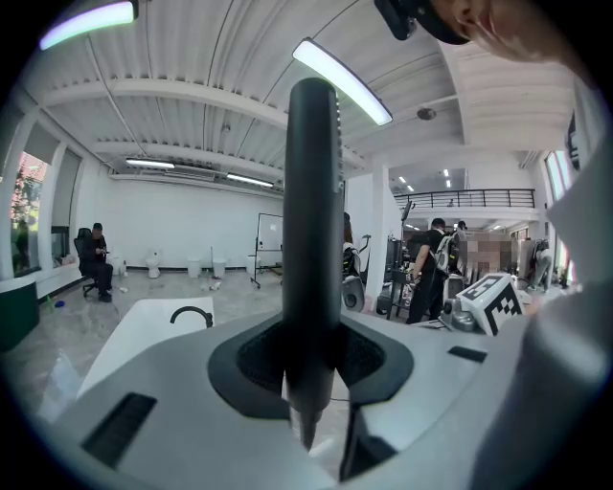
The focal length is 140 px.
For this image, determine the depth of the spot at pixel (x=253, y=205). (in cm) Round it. Roughly 457 centimetres from the viewpoint.
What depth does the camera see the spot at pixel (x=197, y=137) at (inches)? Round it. About 74 inches from the camera.
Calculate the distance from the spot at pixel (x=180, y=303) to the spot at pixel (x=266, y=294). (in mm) I'd say 1862 millimetres.
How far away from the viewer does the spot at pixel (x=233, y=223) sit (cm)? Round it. Somewhere near 423 centimetres.
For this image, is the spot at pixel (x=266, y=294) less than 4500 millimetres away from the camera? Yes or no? yes
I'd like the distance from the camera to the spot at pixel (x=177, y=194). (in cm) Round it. About 317 centimetres.
